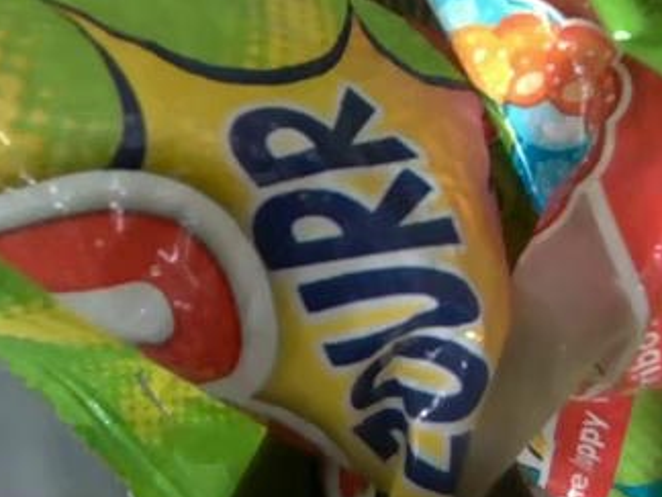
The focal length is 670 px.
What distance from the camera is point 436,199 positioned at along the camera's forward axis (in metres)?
0.067

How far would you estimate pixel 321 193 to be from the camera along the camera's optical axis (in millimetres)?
66

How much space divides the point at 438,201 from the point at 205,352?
0.028 metres

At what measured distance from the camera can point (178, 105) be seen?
6.5 centimetres

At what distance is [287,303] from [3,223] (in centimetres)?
2.8

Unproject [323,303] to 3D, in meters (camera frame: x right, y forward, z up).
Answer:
(-0.001, 0.066, -0.005)

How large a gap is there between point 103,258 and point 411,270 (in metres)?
0.030

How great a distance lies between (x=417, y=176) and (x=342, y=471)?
3.1 cm

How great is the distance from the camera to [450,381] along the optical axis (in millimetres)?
65

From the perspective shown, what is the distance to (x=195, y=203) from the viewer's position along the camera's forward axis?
6.5cm

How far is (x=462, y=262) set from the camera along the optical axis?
2.60 inches

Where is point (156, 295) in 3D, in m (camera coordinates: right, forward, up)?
(-0.017, 0.066, -0.004)

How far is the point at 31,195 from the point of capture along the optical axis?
0.209ft

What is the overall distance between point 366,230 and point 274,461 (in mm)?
30

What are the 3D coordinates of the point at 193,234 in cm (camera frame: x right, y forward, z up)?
(-1.3, 6.6, 0.1)

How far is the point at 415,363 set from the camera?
66 mm

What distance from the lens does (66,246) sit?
0.212 feet
